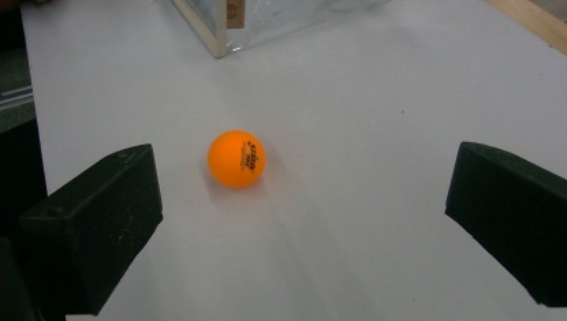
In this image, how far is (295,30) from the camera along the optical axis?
1.045ft

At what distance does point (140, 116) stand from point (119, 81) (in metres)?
0.050

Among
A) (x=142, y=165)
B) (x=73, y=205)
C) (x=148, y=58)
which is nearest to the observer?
(x=73, y=205)

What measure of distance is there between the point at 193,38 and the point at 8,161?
259 mm

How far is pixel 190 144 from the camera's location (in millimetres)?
238

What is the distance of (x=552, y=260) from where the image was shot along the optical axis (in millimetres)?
63

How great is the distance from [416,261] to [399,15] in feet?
0.917

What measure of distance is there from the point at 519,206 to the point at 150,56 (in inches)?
12.15

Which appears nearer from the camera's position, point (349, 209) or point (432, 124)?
point (349, 209)

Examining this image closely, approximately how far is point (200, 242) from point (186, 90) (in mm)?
141

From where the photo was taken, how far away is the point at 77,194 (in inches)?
2.42

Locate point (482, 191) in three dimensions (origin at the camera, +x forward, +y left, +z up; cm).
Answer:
(7.8, -5.2, -0.8)

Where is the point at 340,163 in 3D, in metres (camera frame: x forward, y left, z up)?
(0.235, -0.045, -0.002)

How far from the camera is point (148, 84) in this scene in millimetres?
270

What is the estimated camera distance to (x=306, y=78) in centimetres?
28.2

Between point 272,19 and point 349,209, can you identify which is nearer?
point 349,209

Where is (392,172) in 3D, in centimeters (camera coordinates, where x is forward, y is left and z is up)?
(23.3, -8.6, -1.0)

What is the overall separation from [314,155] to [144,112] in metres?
0.150

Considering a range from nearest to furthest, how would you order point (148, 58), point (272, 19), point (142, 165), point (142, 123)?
point (142, 165) < point (142, 123) < point (148, 58) < point (272, 19)

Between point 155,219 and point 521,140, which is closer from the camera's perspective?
point 155,219

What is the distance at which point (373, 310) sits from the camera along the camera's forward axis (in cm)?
18.1

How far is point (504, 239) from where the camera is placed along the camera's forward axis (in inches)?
2.87

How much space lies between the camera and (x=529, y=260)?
0.068m
